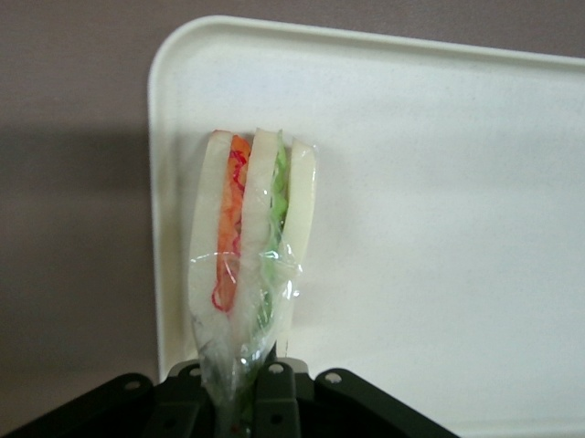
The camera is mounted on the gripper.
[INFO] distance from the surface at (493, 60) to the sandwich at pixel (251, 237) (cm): 16.5
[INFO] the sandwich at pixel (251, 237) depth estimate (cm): 13.6
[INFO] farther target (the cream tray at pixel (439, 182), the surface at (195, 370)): cream tray at pixel (439, 182)
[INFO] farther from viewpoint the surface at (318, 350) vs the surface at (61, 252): surface at (318, 350)
